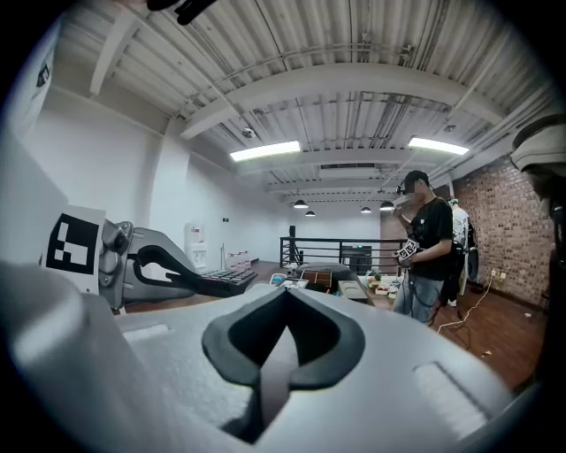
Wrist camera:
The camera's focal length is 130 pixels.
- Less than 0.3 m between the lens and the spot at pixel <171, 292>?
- Yes
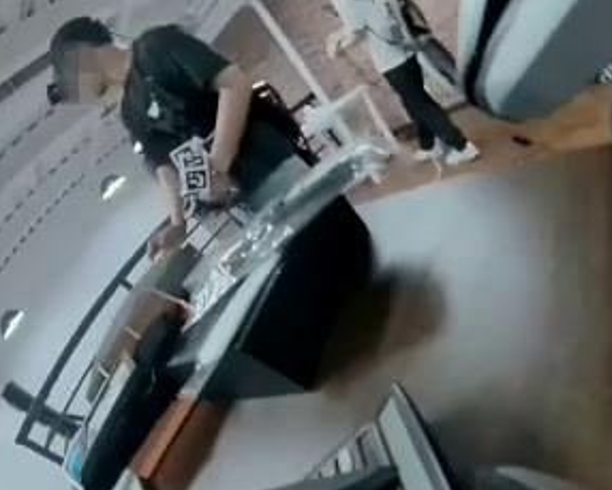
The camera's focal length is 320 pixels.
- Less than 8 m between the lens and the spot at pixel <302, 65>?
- Yes
